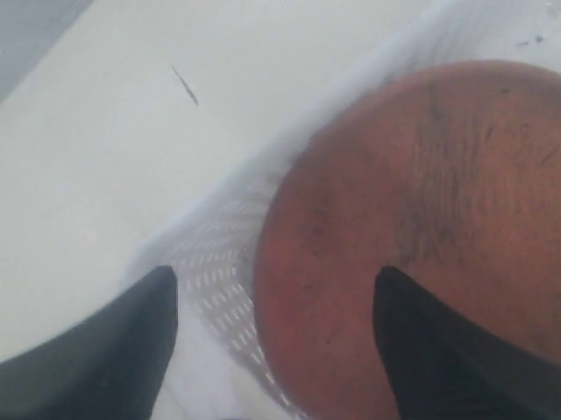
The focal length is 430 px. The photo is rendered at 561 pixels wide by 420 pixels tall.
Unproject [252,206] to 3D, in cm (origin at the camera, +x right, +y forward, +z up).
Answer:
(-1.4, 21.7, -0.8)

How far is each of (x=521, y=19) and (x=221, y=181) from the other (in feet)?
0.515

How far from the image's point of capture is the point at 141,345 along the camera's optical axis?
9.2 cm

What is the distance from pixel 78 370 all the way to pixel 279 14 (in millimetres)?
196

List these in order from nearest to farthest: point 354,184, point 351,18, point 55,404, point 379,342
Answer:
1. point 55,404
2. point 379,342
3. point 354,184
4. point 351,18

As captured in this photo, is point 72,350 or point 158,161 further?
point 158,161

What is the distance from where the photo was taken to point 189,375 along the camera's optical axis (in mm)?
222

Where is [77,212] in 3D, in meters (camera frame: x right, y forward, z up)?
(-0.108, 0.233, -0.012)

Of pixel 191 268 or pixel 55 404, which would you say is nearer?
pixel 55 404

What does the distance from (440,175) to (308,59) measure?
104mm

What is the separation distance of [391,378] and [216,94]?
16.2 cm

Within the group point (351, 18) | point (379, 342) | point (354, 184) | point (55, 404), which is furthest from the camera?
point (351, 18)

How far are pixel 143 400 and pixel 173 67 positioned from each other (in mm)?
174

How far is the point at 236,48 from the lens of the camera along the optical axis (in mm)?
222

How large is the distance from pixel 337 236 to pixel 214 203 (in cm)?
9.1

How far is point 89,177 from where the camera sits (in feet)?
0.764

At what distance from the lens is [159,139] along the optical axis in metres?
0.227

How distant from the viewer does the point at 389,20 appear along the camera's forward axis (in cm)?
21.0

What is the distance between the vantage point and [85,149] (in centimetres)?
23.4

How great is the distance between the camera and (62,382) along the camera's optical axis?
0.197 feet

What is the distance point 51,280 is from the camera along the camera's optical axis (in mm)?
235

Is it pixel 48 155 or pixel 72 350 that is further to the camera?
pixel 48 155

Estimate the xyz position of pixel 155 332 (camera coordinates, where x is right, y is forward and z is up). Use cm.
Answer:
(-2.8, 10.0, -3.3)
